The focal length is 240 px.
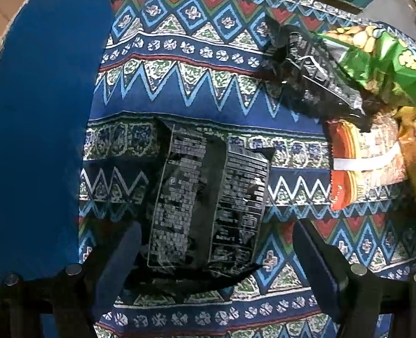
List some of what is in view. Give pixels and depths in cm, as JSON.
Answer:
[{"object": "patterned tablecloth", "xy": [197, 50], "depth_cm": 17.7}, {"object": "black snack packet", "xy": [205, 202], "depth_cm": 13.7}]

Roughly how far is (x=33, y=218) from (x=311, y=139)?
0.210 metres

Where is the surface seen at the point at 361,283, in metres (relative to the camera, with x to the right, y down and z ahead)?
(0.051, 0.039, 0.061)

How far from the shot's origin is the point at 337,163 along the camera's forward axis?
178mm

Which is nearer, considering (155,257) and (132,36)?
(155,257)

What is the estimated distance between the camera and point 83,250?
0.498 feet

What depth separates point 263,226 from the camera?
0.170 meters

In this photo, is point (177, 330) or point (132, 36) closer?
point (177, 330)

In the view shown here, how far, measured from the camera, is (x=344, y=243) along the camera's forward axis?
0.182m

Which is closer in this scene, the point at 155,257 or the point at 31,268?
the point at 31,268

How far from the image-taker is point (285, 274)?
0.168 metres

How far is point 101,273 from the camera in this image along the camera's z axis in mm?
71

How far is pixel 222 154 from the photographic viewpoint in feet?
0.469

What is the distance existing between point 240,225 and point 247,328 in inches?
3.56

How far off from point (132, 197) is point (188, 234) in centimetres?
4.6

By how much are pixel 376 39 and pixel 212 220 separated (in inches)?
7.76

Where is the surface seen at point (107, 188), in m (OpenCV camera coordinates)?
(-0.069, 0.014, 0.153)

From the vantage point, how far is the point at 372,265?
0.585 feet
